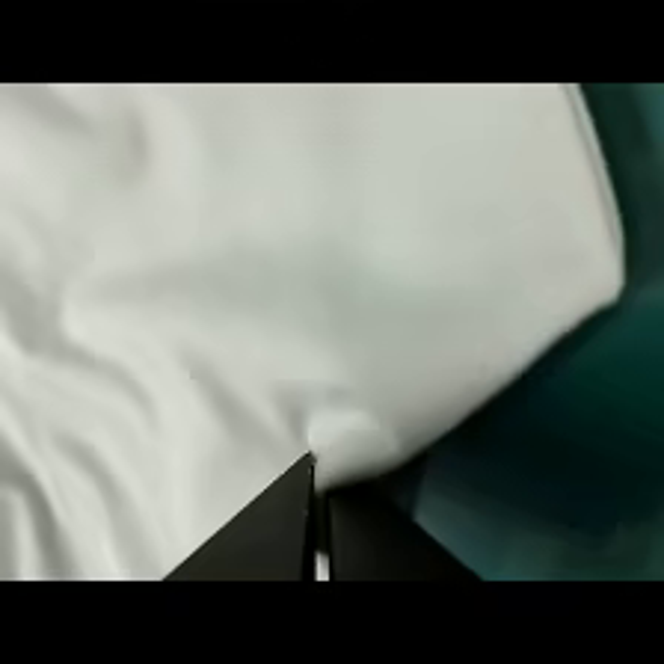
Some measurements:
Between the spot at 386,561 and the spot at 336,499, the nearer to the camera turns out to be the spot at 386,561.
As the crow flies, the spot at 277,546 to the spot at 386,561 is 1.9 centimetres.
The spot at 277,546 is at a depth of 11.6 centimetres.
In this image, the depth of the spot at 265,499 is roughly 13.7 centimetres.
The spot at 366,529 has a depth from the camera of 12.2 centimetres.
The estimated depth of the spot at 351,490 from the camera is 13.9 centimetres.
